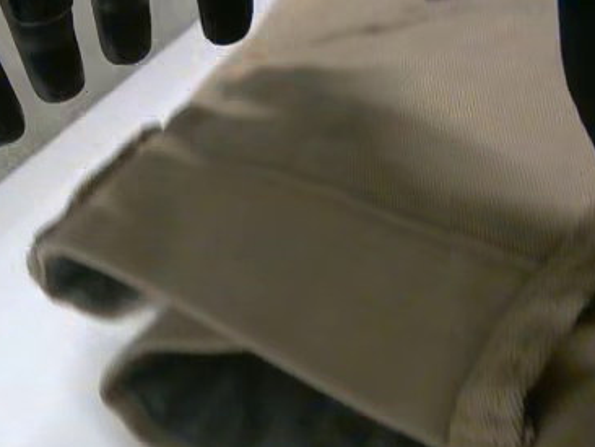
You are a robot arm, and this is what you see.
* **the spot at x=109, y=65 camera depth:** 65 centimeters
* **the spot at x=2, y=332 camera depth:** 30 centimeters
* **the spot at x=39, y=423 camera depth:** 23 centimeters
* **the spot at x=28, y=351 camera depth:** 27 centimeters
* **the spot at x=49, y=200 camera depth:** 44 centimeters
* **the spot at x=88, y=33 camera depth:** 63 centimeters
